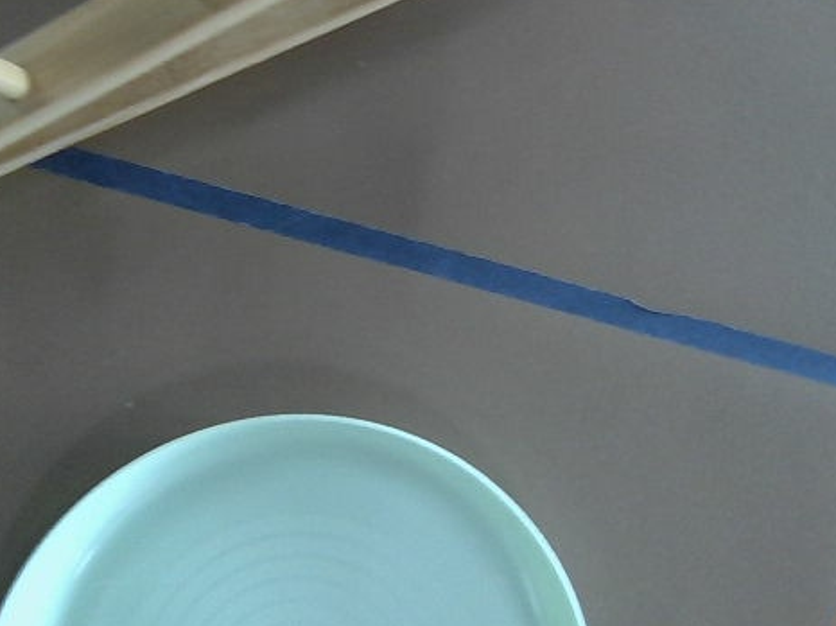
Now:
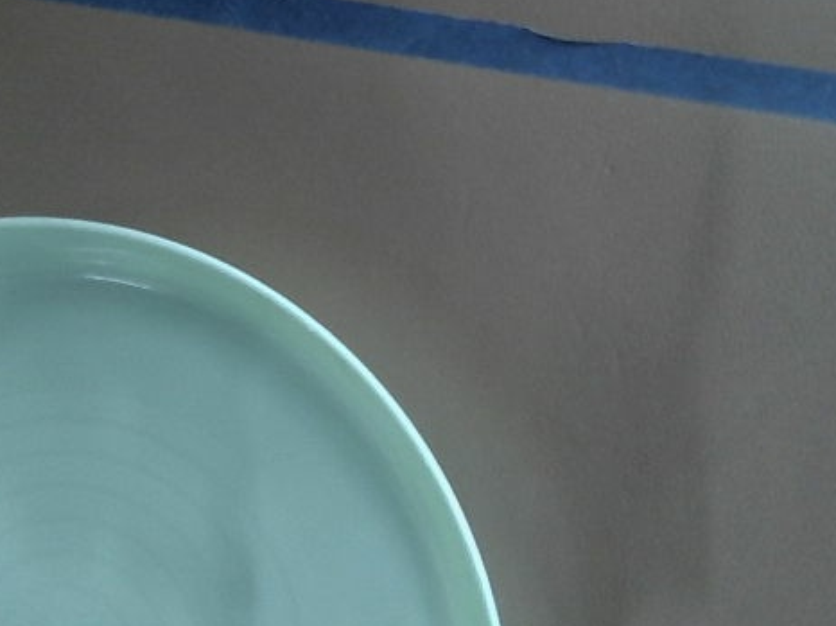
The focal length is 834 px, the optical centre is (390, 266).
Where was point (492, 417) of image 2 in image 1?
[614, 544]
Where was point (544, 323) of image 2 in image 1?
[650, 490]
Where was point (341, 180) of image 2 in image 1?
[532, 393]
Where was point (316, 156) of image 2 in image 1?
[517, 376]
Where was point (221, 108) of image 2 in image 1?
[456, 338]
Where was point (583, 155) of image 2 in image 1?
[680, 388]
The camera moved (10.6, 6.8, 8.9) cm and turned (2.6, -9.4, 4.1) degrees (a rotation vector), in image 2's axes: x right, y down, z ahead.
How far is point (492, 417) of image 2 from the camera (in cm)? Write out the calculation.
In image 1: (614, 544)
Lens distortion: small
Corrected for the turn = (614, 544) rotated by (-2.6, 9.4, -4.1) degrees = (797, 583)
Disparity in x = 797 - 492 = 305 px
Pixels from centre = 797 - 390 = 407 px
Depth = (focal length * move right - pixels from centre * move ahead) / disparity = (834 * 10.6 - 407 * 8.9) / 305 = (8840.4 - 3622.3) / 305 = 5218.1 / 305 = 17.1 cm
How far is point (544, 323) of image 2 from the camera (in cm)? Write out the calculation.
In image 1: (650, 490)
Lens distortion: small
Corrected for the turn = (650, 490) rotated by (-2.6, 9.4, -4.1) degrees = (833, 523)
Disparity in x = 833 - 544 = 289 px
Pixels from centre = 833 - 390 = 443 px
Depth = (focal length * move right - pixels from centre * move ahead) / disparity = (834 * 10.6 - 443 * 8.9) / 289 = (8840.4 - 3942.7) / 289 = 4897.7 / 289 = 16.9 cm
